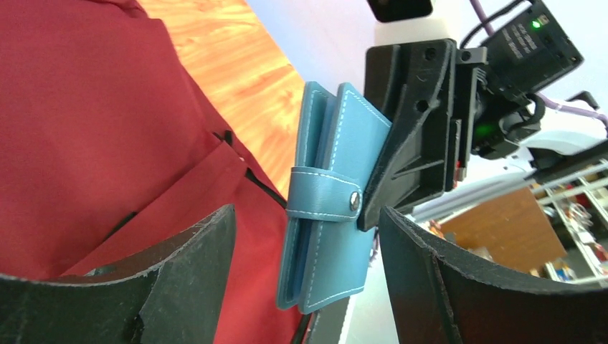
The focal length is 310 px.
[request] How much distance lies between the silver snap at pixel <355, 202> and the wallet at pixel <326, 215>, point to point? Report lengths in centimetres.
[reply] 2.3 centimetres
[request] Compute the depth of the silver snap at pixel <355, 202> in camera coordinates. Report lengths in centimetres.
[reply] 15.5 centimetres
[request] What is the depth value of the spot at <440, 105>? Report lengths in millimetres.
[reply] 198 millimetres
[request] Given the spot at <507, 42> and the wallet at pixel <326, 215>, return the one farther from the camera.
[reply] the spot at <507, 42>
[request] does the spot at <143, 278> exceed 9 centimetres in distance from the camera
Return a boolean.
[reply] false
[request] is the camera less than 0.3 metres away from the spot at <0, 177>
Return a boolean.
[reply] true
